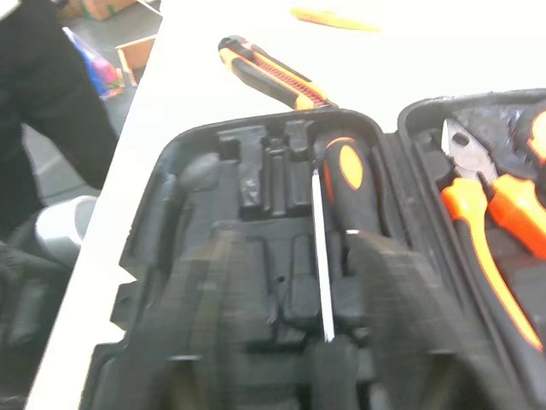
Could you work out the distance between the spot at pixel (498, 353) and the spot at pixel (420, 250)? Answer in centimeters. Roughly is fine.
As the crow flies, the spot at pixel (498, 353) to the spot at pixel (420, 250) is 5 centimeters.

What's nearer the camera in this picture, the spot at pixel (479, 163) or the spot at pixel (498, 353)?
Of the spot at pixel (498, 353) and the spot at pixel (479, 163), the one nearer the lens is the spot at pixel (498, 353).

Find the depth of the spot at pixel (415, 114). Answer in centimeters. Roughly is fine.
From the look of it, the spot at pixel (415, 114) is 21 centimeters from the camera.

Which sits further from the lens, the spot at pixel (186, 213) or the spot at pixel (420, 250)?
Between the spot at pixel (420, 250) and the spot at pixel (186, 213), the one lying at greater depth is the spot at pixel (186, 213).

